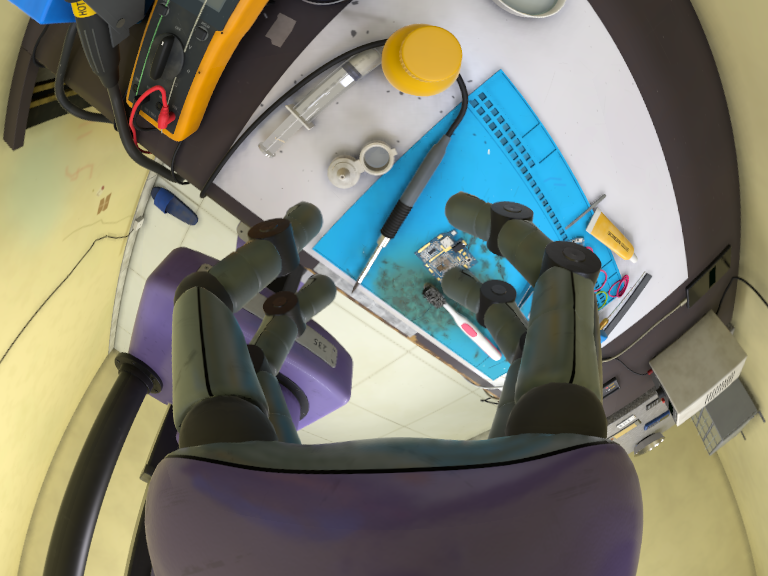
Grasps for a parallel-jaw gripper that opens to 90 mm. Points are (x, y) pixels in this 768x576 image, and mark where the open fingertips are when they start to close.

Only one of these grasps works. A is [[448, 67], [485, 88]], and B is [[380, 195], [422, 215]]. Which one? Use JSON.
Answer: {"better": "B", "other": "off_balance"}

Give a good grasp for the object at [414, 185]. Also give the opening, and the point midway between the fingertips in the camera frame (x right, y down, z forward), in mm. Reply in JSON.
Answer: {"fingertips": [[389, 188], [425, 203]], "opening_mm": 38, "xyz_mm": [22, -88, 285]}

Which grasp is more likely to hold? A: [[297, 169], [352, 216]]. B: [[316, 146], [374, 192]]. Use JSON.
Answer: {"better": "B", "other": "misses"}

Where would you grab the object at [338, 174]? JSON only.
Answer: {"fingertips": [[321, 184], [403, 140]]}

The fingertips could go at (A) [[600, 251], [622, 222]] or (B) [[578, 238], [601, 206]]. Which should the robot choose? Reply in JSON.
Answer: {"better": "A", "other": "slips"}

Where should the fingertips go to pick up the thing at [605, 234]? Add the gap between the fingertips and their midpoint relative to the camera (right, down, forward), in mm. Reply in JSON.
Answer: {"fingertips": [[603, 253], [624, 223]], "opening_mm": 48, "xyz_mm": [288, -62, 308]}

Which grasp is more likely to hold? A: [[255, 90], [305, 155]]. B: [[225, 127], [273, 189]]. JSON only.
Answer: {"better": "A", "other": "slips"}

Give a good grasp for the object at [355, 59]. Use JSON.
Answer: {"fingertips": [[260, 99], [297, 148]]}

